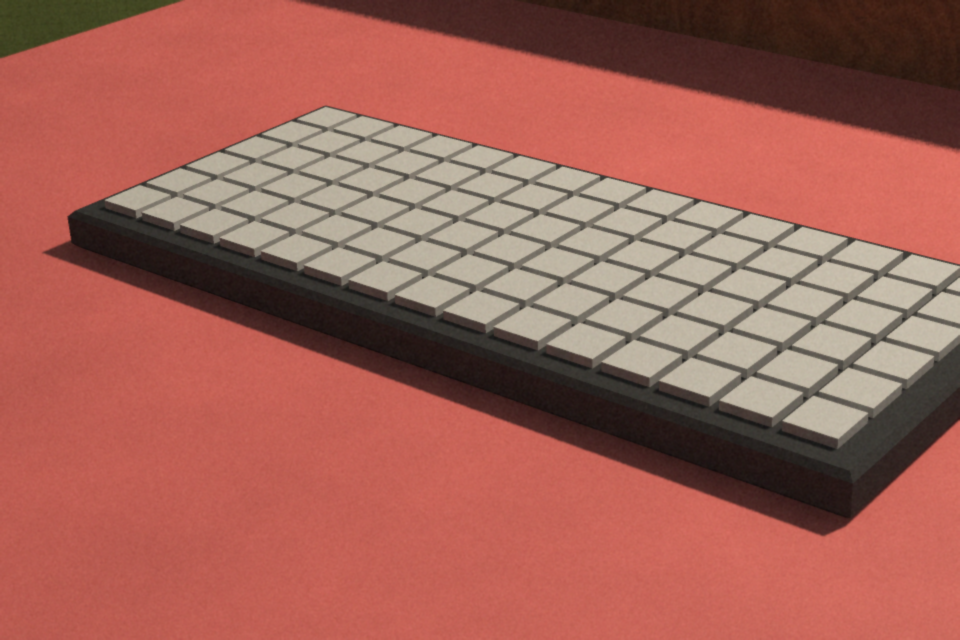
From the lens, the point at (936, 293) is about 20.5 inches away.
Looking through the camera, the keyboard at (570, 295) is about 20.6 inches away.
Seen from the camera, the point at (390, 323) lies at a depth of 20.6 inches.
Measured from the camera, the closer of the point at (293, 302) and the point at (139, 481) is the point at (139, 481).
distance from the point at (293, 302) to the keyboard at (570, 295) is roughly 3.5 inches
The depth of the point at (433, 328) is 20.3 inches.
